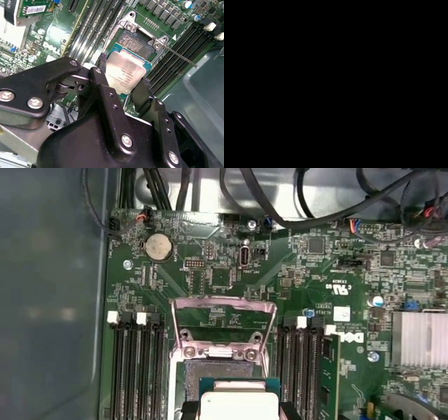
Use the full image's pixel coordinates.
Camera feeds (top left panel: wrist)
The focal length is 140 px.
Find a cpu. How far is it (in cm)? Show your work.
Pixel: (125, 75)
Opposite edges: (106, 61), (139, 81)
Size in pixels = sqrt((139 - 106)^2 + (81 - 61)^2) = 39 px
Real size ≈ 4.2 cm
Depth = focal length * real size / size in pixels = 140 * 4.2 / 39 = 15.1 cm
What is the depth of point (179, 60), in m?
0.199
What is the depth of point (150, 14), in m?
0.173
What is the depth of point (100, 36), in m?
0.188
